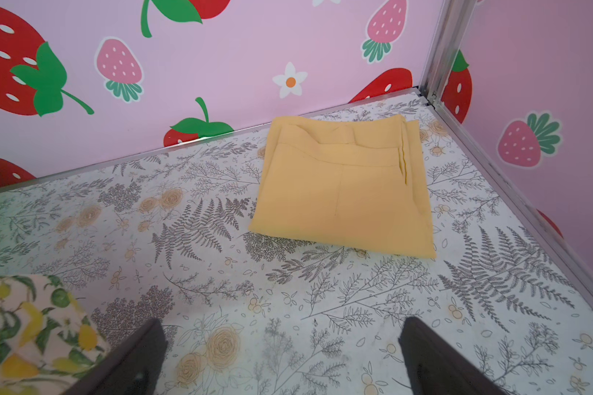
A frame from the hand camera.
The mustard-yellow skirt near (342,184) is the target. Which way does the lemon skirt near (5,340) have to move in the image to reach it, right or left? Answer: right
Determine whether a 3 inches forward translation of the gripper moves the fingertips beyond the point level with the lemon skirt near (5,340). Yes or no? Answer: Yes.
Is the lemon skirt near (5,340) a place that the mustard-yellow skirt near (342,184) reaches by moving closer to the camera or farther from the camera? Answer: closer
